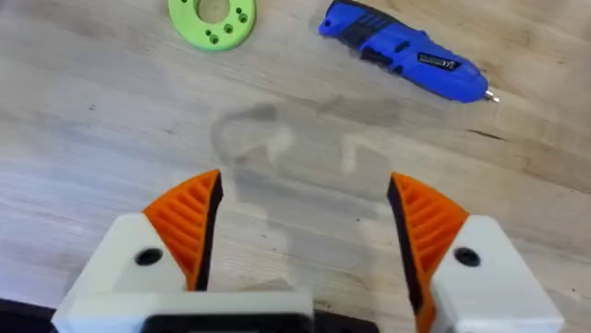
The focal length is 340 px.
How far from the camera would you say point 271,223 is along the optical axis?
41.6 centimetres

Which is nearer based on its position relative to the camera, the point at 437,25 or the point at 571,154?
the point at 437,25

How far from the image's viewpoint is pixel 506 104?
43.3cm

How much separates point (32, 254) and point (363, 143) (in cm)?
40.7

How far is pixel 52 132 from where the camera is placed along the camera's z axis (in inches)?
14.67

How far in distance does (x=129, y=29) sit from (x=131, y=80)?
54mm

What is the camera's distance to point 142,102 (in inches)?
14.95

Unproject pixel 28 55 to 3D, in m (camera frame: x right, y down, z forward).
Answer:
(-0.290, -0.113, 0.360)

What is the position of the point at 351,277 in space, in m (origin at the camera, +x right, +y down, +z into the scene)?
(0.067, 0.150, 0.439)

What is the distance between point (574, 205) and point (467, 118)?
0.20 m

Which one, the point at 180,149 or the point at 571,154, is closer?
the point at 180,149

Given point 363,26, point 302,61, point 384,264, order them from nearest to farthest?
point 363,26 < point 302,61 < point 384,264

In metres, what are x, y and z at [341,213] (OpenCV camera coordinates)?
(0.052, 0.065, 0.425)

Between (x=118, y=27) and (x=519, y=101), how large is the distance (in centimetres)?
49.0

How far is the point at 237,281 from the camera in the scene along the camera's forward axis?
421 millimetres

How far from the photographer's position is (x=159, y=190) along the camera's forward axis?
1.293ft

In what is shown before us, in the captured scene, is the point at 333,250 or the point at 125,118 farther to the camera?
the point at 333,250

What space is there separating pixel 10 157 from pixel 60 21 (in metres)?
0.16

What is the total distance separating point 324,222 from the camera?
0.42m

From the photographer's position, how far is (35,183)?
37.7 cm

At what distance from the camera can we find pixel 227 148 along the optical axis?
1.304 feet

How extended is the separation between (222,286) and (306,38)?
0.32m

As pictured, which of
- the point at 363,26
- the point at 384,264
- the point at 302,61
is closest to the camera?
the point at 363,26
